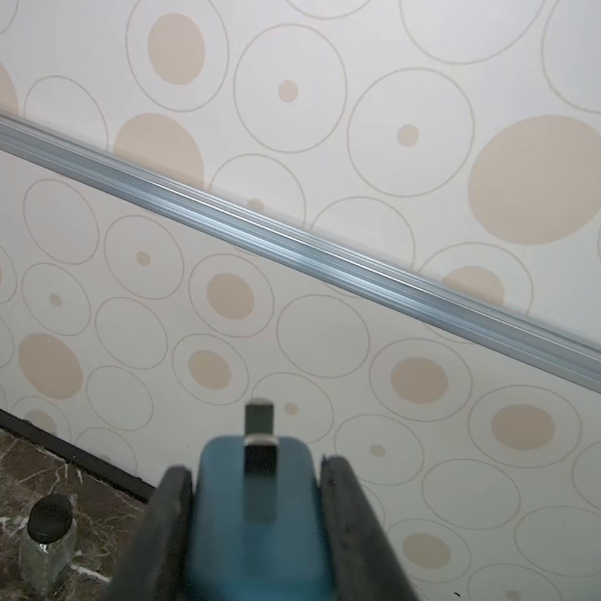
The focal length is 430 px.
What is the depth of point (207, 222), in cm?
43.1
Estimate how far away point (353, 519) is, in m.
0.074
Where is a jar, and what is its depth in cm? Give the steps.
Location: (47, 545)
Edge pixels: (32, 588), (64, 495)
Size in pixels = sqrt((64 - 32)**2 + (588 - 495)**2) = 98 px
True size ~ 10.8 cm
Distance = focal length * true size / size in pixels = 430 * 10.8 / 98 = 47.4 cm
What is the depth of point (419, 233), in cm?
40.8
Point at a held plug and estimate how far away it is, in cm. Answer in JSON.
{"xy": [256, 529], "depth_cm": 7.6}
